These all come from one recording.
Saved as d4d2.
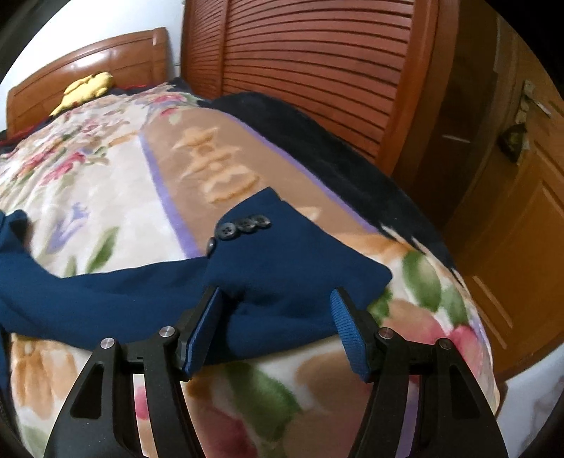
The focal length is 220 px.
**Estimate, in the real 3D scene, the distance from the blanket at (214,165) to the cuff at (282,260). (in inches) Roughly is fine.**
Roughly 6 inches

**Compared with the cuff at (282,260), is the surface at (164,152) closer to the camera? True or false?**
False

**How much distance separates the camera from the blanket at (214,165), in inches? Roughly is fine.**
Roughly 10 inches

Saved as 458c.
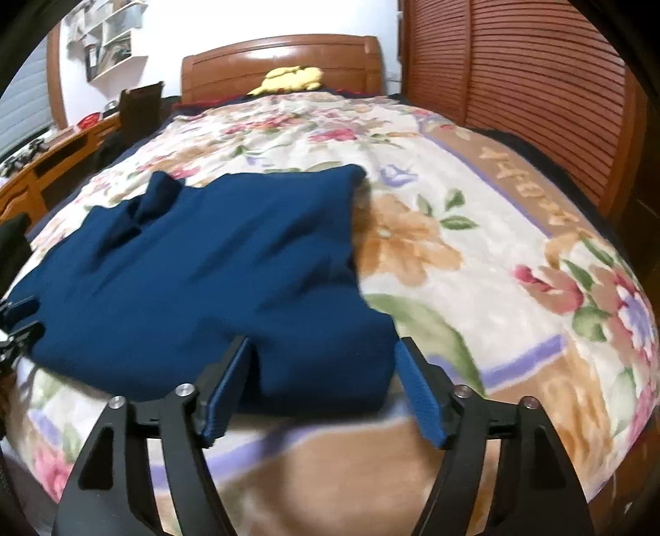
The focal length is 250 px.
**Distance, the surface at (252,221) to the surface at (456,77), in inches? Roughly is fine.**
Roughly 43 inches

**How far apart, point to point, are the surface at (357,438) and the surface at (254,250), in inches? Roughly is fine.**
Roughly 5 inches

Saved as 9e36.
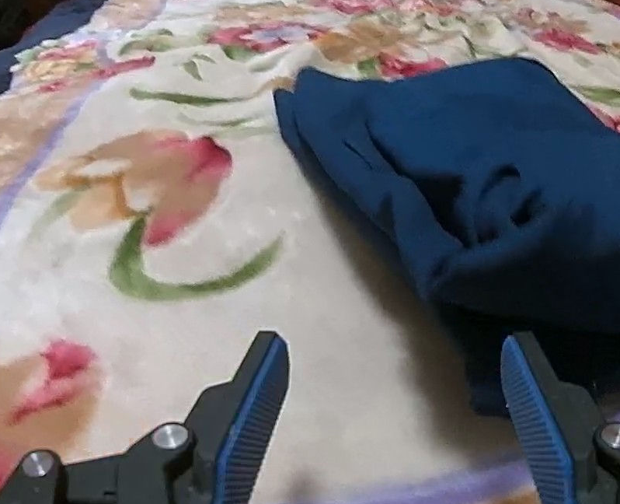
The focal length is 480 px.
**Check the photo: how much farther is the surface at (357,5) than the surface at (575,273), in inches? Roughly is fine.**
Roughly 30 inches

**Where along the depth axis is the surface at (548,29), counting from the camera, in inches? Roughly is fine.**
Roughly 29 inches

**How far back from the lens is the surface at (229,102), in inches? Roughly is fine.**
Roughly 17 inches

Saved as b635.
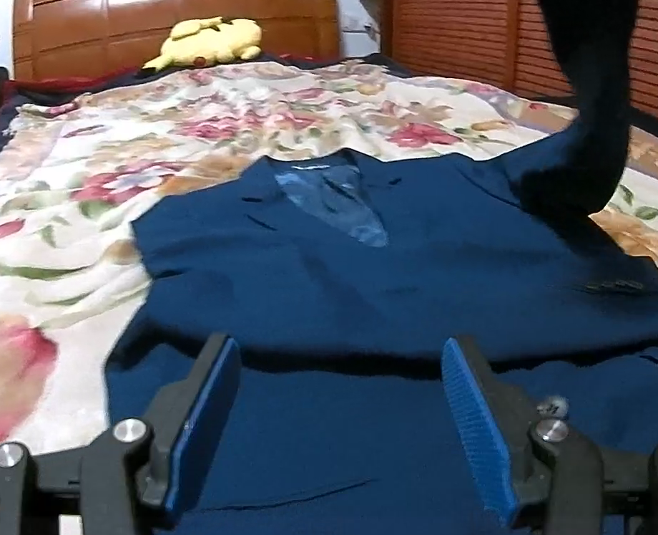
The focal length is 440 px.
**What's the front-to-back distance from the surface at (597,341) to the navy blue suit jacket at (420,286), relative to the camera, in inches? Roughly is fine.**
Roughly 4 inches

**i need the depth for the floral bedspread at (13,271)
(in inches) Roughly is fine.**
Roughly 15 inches

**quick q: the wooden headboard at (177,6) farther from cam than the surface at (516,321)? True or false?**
True

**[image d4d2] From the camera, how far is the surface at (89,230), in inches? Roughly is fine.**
Roughly 8 inches

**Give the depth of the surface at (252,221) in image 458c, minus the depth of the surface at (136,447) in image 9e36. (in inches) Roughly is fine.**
5 inches

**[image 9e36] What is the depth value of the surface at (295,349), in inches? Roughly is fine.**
Roughly 8 inches

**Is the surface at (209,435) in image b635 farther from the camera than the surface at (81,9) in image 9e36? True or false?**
False

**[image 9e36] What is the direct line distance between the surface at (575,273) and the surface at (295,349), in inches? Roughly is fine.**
Roughly 5 inches

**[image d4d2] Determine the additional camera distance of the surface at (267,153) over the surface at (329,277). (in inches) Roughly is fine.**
Roughly 5 inches

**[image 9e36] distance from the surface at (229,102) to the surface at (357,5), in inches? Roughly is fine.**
Roughly 24 inches

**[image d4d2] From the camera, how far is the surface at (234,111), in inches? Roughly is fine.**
Roughly 14 inches

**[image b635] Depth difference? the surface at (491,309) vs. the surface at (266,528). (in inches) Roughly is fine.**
Roughly 6 inches

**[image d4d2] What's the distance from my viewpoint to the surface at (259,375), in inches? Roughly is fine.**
Roughly 4 inches

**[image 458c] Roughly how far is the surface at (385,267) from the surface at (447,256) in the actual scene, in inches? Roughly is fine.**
Roughly 3 inches

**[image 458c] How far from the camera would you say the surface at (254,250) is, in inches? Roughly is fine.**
Roughly 7 inches

